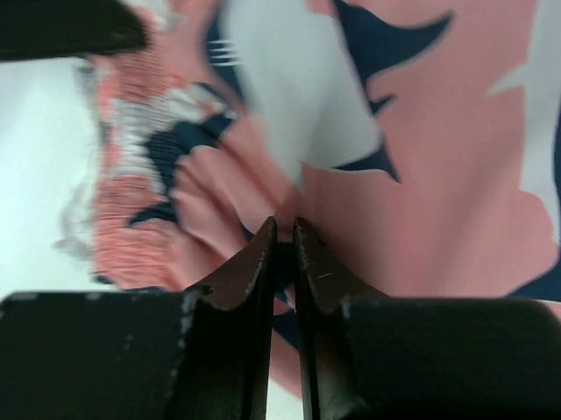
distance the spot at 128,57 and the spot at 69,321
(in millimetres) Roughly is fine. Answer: 155 mm
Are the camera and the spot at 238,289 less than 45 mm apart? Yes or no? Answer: no
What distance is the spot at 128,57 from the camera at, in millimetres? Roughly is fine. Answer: 156 mm
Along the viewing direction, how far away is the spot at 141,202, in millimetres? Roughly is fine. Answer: 160 mm
